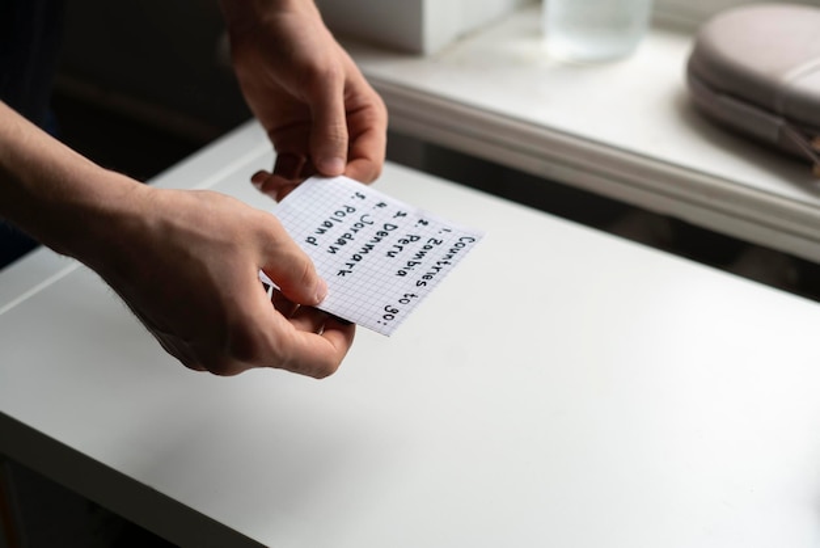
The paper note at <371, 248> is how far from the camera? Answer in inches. About 28.5 inches
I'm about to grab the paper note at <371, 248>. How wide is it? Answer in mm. About 85 millimetres
